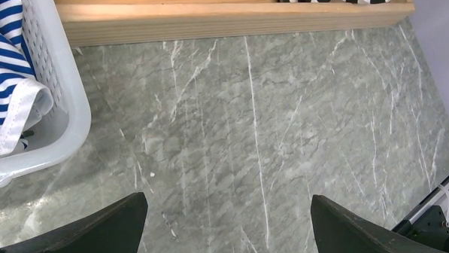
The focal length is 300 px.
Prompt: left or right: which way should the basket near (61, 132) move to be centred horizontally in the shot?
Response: right

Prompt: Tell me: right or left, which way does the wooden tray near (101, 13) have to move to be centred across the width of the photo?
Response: right

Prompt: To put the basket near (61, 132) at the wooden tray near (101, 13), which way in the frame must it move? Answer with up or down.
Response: up

